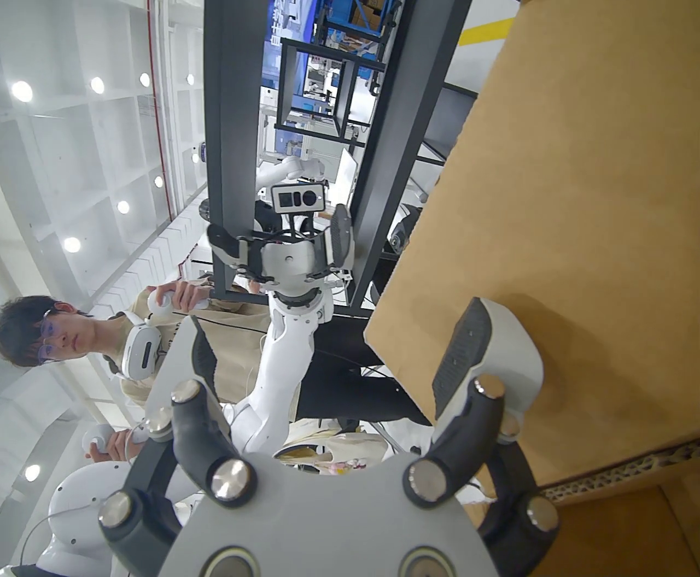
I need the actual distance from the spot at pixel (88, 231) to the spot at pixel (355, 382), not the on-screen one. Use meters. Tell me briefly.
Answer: About 5.112 m, straight-line.
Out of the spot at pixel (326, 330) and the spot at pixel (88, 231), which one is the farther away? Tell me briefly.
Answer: Looks like the spot at pixel (88, 231).
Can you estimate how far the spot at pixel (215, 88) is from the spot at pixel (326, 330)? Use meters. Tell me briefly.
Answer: Estimated: 0.619 m.
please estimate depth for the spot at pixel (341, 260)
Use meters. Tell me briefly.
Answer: Around 0.242 m.
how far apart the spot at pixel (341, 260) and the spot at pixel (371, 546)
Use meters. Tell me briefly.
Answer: ~0.207 m
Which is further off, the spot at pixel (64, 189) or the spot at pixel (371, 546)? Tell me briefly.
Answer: My answer is the spot at pixel (64, 189).
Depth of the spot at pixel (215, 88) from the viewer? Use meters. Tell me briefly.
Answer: 0.371 m from the camera.
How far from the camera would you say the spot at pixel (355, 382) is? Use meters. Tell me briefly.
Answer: Around 0.802 m.
